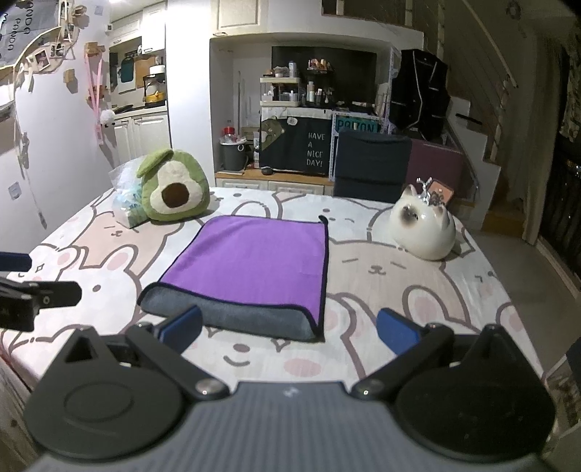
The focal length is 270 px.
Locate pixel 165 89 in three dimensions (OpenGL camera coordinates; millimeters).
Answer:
(-1206, 1507, -2075)

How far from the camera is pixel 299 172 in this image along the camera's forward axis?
232.0 centimetres

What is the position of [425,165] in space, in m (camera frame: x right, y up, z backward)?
(1.001, 0.605, -1.763)

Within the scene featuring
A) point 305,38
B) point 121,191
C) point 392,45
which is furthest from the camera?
point 305,38

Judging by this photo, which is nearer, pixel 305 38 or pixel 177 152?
pixel 177 152

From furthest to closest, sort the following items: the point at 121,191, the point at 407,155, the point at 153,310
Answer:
1. the point at 407,155
2. the point at 121,191
3. the point at 153,310

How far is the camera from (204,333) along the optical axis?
374 mm

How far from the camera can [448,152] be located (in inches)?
66.05

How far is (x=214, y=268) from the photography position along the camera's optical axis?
491 millimetres

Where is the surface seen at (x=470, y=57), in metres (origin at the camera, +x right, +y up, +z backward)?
(1.448, 1.524, -1.394)

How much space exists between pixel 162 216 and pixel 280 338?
432 millimetres

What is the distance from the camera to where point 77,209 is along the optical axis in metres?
0.944

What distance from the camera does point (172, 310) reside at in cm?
38.8

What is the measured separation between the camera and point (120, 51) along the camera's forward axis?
79.33 inches

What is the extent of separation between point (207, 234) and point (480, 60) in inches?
95.33

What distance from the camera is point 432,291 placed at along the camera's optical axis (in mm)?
458

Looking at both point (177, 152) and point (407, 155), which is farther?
point (407, 155)

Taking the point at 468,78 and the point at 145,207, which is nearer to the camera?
the point at 145,207

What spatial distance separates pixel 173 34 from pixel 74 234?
2105 mm

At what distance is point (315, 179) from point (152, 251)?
6.311ft

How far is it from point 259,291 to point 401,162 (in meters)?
1.143

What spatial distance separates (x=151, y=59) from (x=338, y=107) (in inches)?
81.93

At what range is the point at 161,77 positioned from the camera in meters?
2.012
